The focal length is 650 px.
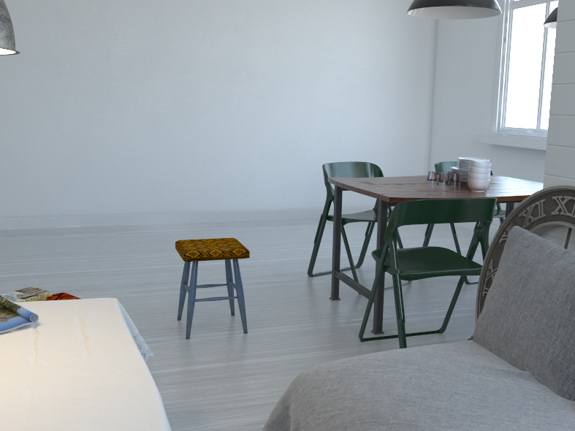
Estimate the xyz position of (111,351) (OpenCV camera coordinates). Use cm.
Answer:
(-54, 42, 202)

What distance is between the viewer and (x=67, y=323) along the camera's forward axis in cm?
227

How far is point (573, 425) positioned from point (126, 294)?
3772 mm

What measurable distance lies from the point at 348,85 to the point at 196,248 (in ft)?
15.8

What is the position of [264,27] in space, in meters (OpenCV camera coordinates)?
(-0.28, -2.29, 7.90)

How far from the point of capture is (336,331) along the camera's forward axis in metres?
4.28

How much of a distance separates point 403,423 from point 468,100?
6543mm

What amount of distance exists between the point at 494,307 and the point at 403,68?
651 cm

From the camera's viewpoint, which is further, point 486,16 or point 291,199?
point 291,199

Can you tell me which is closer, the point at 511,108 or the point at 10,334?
the point at 10,334

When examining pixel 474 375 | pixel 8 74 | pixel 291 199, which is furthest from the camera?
pixel 291 199

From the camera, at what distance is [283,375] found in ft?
11.8

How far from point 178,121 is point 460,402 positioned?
20.5 feet

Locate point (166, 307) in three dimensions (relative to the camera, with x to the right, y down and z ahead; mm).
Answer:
(-873, 662, 4742)

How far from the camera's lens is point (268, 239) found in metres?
7.11

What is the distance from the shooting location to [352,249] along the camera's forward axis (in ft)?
22.0

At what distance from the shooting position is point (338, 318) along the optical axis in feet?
14.9

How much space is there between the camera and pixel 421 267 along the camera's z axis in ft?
12.2

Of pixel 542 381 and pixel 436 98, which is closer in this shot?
pixel 542 381

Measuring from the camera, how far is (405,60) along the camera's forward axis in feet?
28.0

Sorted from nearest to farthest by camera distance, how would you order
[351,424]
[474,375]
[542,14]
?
[351,424], [474,375], [542,14]

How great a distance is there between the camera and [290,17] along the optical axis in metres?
7.97

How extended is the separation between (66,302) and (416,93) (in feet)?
22.9
